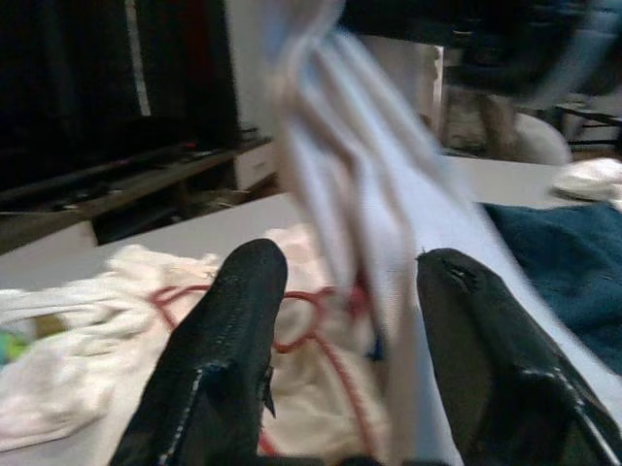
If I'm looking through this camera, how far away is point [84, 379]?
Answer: ~32.3 centimetres
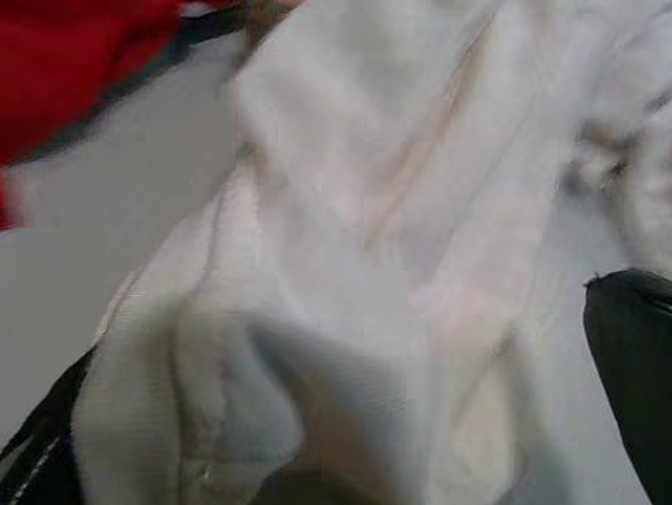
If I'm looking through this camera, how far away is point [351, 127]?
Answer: ~11.9 centimetres
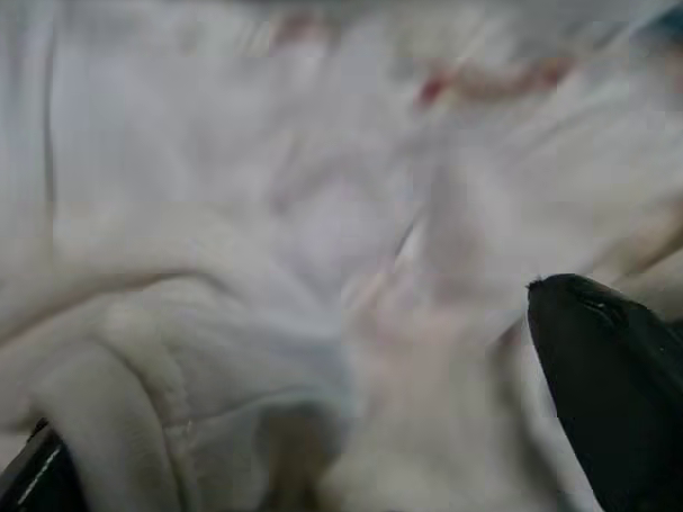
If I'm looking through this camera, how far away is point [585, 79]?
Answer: ~26.6 centimetres
